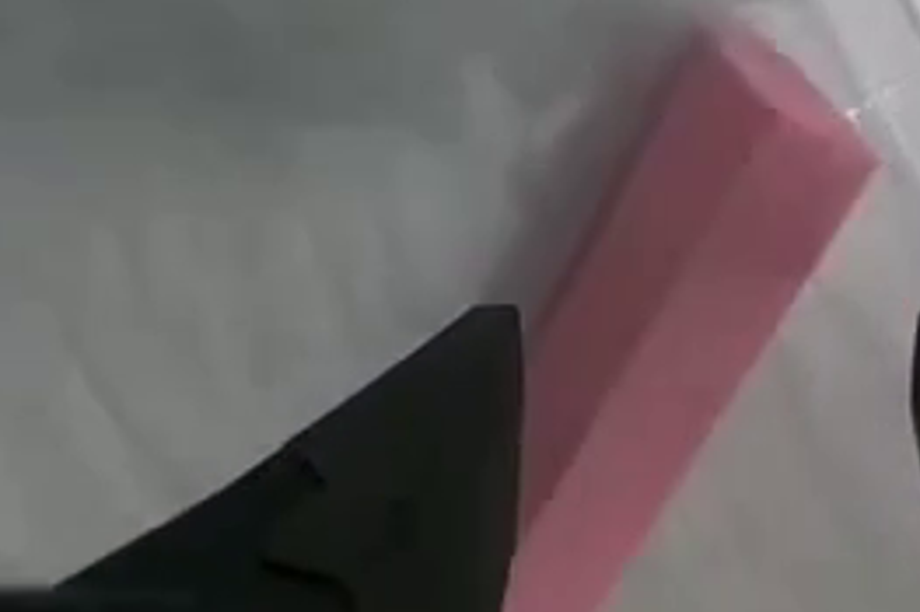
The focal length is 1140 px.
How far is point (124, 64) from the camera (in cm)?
12.2
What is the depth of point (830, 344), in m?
0.157
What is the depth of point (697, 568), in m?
0.170
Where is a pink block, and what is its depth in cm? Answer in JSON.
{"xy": [729, 208], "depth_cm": 12.0}
